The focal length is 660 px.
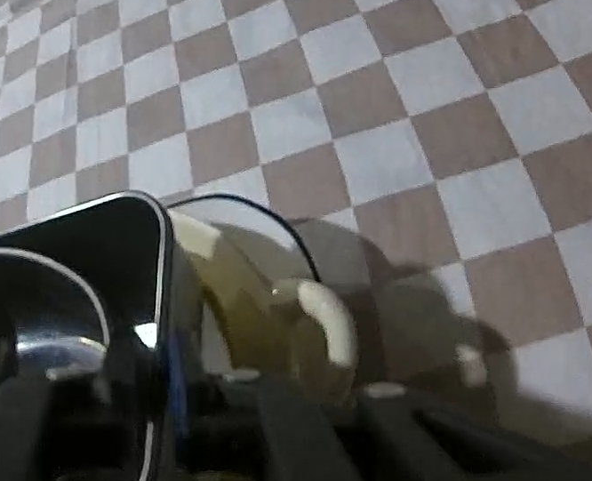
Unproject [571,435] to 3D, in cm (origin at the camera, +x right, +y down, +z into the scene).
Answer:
(8.7, 5.9, 18.6)

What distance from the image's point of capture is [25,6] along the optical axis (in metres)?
0.46

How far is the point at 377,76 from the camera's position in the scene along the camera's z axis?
286 mm

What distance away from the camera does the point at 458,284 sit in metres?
0.23

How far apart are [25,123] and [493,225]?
0.953ft

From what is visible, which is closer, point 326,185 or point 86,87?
point 326,185

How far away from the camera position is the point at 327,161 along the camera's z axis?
0.28m

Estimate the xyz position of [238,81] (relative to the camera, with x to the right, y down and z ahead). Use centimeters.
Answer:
(-2.7, -7.8, 32.1)

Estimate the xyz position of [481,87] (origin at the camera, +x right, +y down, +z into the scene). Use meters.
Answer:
(0.078, -0.061, 0.261)

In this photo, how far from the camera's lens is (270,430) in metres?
0.08

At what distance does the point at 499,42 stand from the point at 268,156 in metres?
0.11

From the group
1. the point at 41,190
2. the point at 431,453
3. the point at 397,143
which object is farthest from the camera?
the point at 41,190

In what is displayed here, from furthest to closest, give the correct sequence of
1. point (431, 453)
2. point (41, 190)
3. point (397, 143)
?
point (41, 190), point (397, 143), point (431, 453)

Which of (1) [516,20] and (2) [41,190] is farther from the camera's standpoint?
(2) [41,190]

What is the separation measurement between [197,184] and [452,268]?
12.7 cm

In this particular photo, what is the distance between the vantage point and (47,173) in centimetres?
35.0

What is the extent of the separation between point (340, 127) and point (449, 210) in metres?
0.07

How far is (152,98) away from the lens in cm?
34.2

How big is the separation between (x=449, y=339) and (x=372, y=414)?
138mm

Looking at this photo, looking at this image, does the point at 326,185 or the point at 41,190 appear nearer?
the point at 326,185

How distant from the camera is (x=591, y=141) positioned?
0.23 m

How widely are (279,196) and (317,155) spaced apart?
0.02 meters

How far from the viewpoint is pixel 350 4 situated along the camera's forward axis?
0.32m
